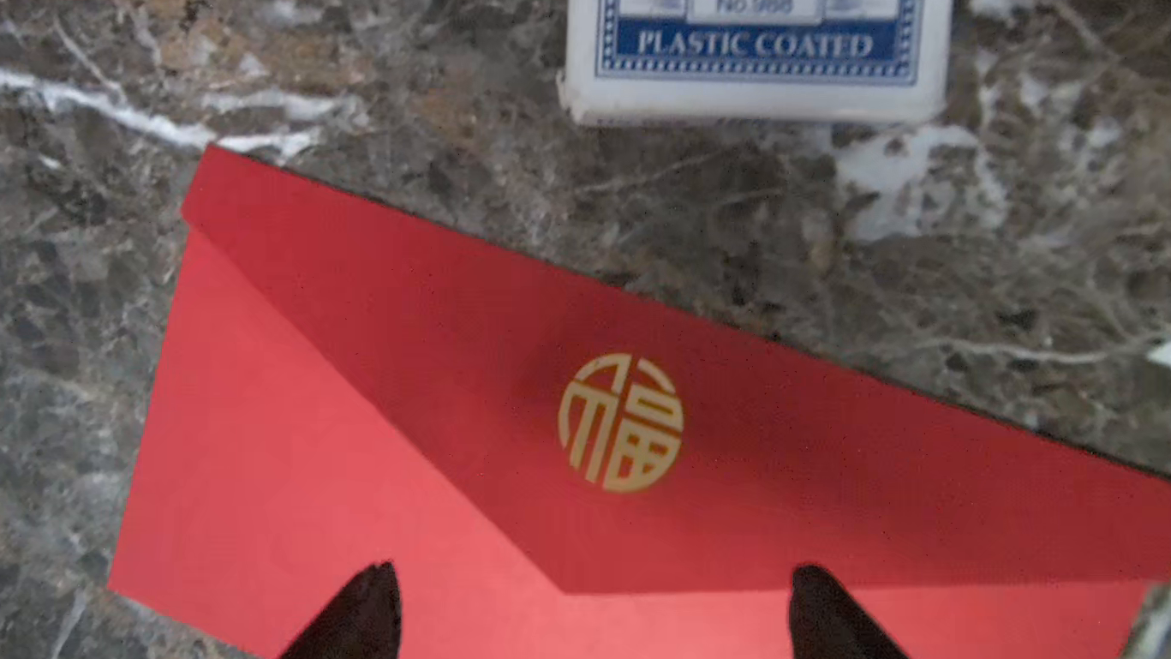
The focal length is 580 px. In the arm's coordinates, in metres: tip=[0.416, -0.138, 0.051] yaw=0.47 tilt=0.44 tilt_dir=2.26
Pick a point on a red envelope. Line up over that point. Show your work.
Red envelope: pixel (596, 464)
Where the gripper would land: (590, 528)
Offset right in the image ≈ 0.001 m
Offset up in the image ≈ 0.011 m
Image right, in the arm's axes = (cos(yaw), sin(yaw)) = (cos(0.47), sin(0.47)) = (0.892, 0.453)
Image up, in the arm's axes = (-sin(yaw), cos(yaw)) = (-0.453, 0.892)
Move = offset right * image right + offset up * image up = 0.001 * (0.892, 0.453) + 0.011 * (-0.453, 0.892) = (-0.004, 0.010) m
Goal = tip + move = (0.416, -0.138) + (-0.004, 0.010) = (0.412, -0.128) m
Distance to move = sqrt((-0.004)^2 + 0.010^2) = 0.011 m
Lined up before the move (within 0.02 m)? 0.011 < 0.02, so yes
